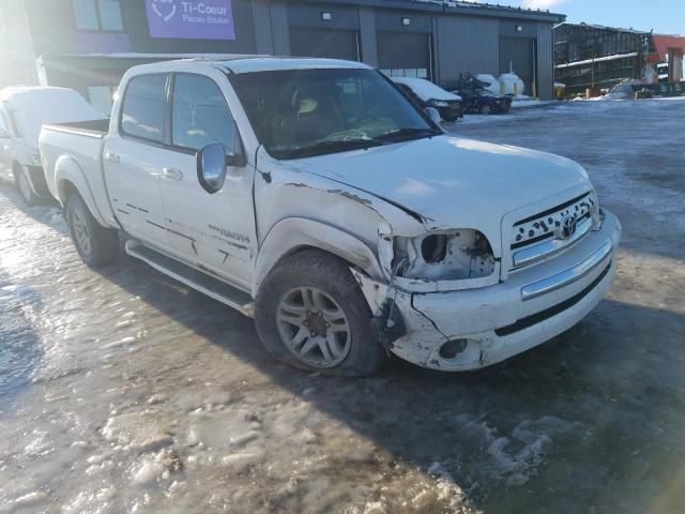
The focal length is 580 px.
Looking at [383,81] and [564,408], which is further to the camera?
[383,81]

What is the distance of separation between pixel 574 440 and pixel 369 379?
115 cm

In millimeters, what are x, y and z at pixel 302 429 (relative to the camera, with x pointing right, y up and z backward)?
(-206, -886, -2975)

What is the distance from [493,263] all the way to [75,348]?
118 inches

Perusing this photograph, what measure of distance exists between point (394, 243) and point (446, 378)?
1.00 metres

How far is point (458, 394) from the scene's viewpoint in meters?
3.21

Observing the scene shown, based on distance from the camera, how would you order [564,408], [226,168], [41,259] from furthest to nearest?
1. [41,259]
2. [226,168]
3. [564,408]

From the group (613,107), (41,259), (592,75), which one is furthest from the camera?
(592,75)

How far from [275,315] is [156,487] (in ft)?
3.91

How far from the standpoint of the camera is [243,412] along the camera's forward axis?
10.4ft

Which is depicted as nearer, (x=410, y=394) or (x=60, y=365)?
(x=410, y=394)

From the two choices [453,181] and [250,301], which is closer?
[453,181]

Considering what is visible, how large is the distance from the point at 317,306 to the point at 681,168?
8.42 meters

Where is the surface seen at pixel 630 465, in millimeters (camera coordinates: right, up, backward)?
(1266, -914, -2547)

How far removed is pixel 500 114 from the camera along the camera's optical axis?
26562mm

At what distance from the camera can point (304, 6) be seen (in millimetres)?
25609

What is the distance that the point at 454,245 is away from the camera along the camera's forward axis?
9.49ft

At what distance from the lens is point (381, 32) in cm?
2866

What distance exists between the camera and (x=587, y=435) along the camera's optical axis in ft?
9.08

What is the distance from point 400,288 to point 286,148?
132 centimetres

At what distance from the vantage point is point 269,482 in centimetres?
260

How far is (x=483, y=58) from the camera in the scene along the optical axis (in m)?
33.4

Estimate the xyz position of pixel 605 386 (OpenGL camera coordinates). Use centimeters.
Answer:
(144, -70, -317)
